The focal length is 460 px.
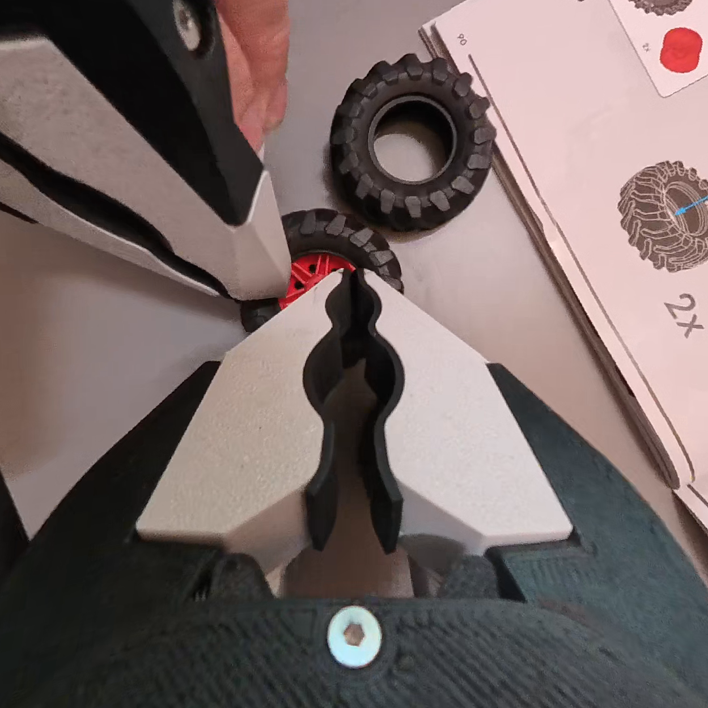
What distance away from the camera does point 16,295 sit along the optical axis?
0.178 m

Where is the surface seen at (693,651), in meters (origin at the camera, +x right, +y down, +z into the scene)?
(0.039, 0.033, 0.055)

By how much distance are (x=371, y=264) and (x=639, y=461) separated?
128mm

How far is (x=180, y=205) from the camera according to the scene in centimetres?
8.1

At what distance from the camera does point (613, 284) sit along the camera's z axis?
16.4 cm

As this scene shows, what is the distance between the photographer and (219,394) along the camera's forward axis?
8.7 centimetres

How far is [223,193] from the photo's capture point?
0.074 meters

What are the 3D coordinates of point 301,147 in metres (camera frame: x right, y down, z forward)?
(-0.020, -0.080, 0.168)

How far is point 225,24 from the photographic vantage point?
0.253 feet

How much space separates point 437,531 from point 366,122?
12.6 centimetres

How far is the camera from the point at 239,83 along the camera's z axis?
0.084 m

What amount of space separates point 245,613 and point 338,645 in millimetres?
11

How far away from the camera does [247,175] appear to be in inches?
3.18

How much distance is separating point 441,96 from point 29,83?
0.122m
